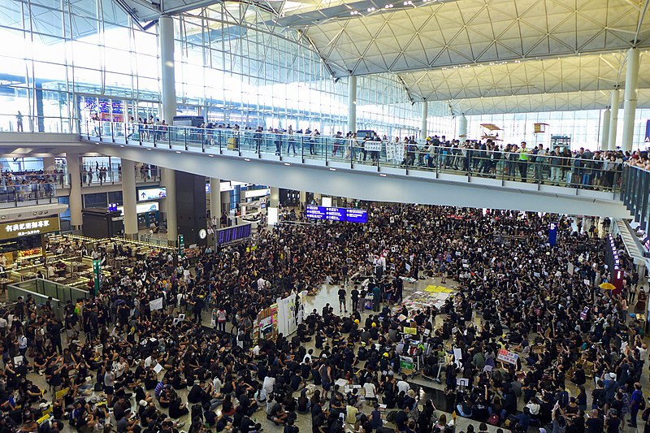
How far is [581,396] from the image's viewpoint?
10.4 metres

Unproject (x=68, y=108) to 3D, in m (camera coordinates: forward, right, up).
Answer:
(24.73, -13.39, 5.65)

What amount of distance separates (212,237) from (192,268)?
3674 mm

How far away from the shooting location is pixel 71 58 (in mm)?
24516

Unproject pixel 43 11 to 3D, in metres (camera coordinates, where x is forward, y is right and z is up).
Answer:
(23.11, -13.74, 9.99)

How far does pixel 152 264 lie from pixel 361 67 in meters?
25.1

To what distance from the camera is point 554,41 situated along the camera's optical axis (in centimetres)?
2869

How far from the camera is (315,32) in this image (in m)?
36.2

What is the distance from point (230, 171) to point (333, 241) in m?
8.49

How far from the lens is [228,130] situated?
782 inches

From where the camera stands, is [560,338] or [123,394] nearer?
[123,394]

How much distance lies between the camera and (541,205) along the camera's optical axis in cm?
1452

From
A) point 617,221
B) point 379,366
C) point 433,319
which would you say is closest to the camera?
point 379,366

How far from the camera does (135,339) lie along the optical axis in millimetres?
14680

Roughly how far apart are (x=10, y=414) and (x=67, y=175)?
819 inches

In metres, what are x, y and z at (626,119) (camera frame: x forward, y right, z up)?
(24.08, 15.35, 4.92)

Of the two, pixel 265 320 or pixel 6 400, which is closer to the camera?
pixel 6 400

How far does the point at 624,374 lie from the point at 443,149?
7.90m

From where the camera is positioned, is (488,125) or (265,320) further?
(488,125)

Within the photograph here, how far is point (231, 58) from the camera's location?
31.4 m

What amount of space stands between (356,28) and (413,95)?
812 inches

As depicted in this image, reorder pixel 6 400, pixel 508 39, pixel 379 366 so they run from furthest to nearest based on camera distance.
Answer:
pixel 508 39 → pixel 379 366 → pixel 6 400

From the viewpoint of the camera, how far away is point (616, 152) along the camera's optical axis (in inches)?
643
